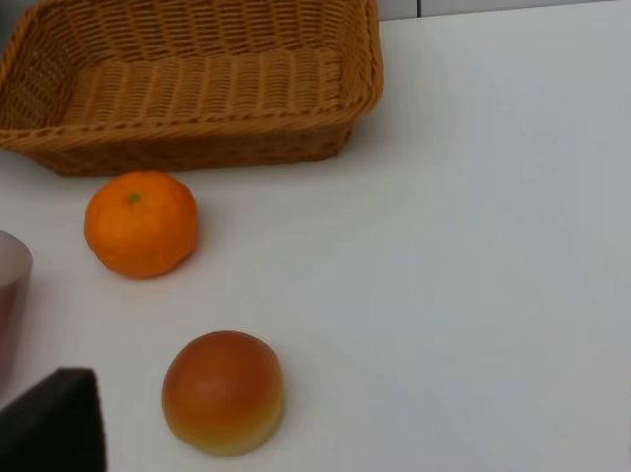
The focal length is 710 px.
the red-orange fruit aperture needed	6 centimetres
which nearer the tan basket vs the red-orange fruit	the red-orange fruit
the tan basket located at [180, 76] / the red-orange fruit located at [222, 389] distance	31 centimetres
